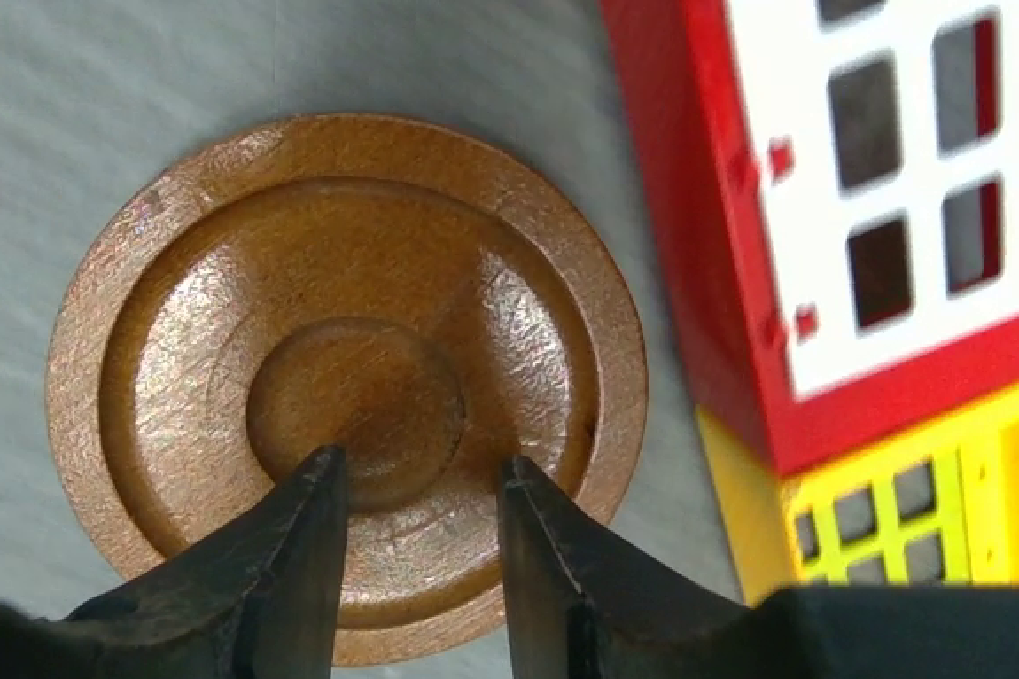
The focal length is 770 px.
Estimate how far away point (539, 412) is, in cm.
14.8
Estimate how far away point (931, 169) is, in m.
0.101
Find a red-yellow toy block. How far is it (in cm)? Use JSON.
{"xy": [989, 497], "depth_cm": 16.7}
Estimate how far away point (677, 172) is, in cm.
11.2
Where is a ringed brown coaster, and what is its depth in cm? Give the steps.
Position in the image: (348, 288)
Endpoints: (80, 266), (622, 491)
Size in the image = √((622 - 80)² + (491 - 266)²) = 587 px
Physical size ≈ 10.9 cm
Distance from the camera = focal length · physical size / size in the image = 770 · 10.9 / 587 = 14.3 cm
